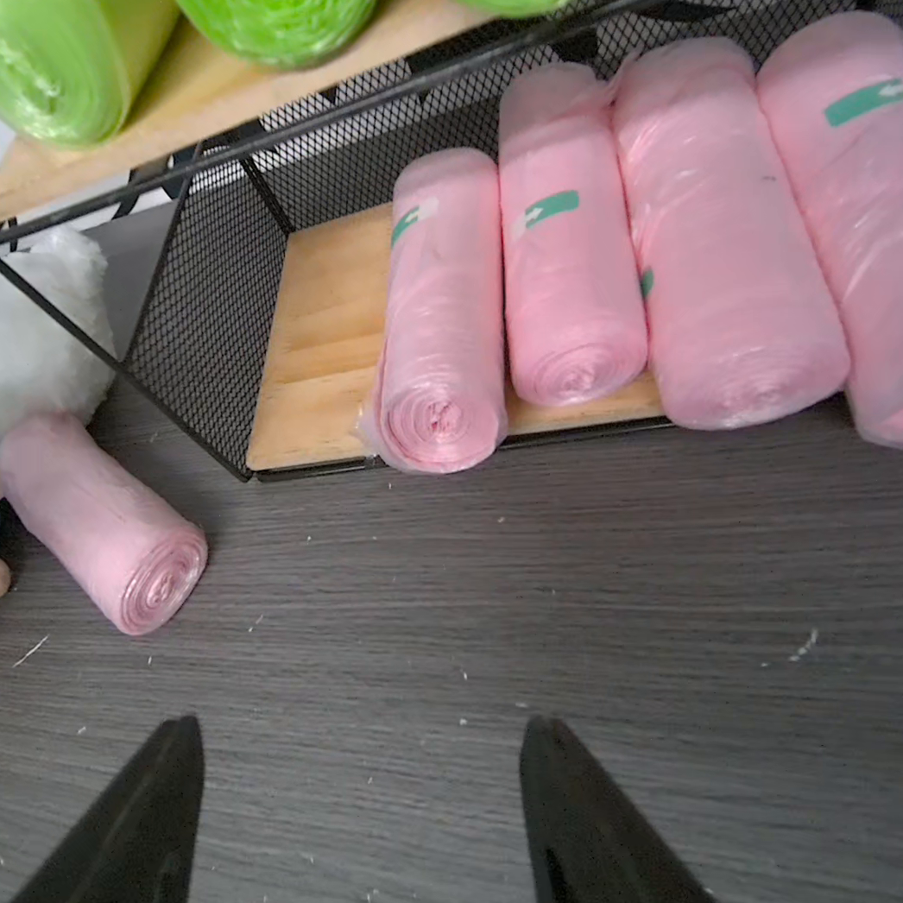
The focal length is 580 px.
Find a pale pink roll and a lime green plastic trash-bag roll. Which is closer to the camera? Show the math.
Pale pink roll: pixel (749, 355), depth ~ 16.9 cm
Lime green plastic trash-bag roll: pixel (41, 9), depth ~ 12.0 cm
Comparison: 12.0 < 16.9
Closer: lime green plastic trash-bag roll
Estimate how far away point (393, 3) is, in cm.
11.7
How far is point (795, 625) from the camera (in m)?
0.177
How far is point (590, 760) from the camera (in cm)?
8.2
